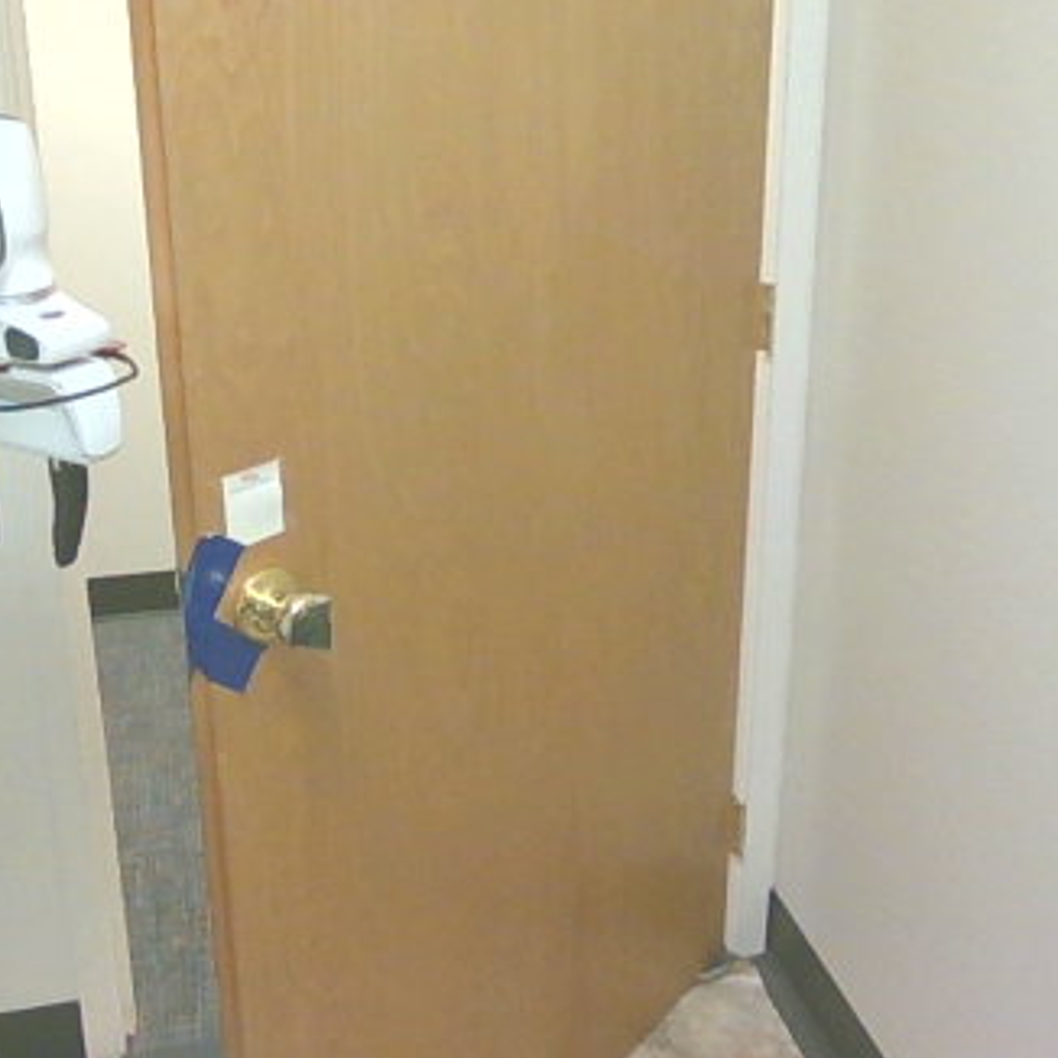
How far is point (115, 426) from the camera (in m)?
0.951
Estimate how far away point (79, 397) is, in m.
0.920
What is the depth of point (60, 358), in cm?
91.1
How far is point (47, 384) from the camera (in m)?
0.935
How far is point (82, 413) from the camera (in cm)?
92.3
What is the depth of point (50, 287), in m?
0.951
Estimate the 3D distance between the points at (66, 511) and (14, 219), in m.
0.227
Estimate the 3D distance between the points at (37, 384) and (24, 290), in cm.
7.0
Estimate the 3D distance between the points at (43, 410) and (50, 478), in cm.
6.0
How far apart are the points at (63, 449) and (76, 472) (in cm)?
3.5
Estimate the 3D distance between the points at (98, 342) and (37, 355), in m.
0.048
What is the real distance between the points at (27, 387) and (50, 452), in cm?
5.3
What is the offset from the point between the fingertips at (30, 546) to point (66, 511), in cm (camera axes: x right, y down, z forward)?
4.4, -3.2, -4.6
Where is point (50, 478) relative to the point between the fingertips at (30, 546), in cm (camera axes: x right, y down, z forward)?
3.4, -5.8, -5.4
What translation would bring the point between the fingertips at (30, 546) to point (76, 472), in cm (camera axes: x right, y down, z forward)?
5.3, -6.3, -5.1
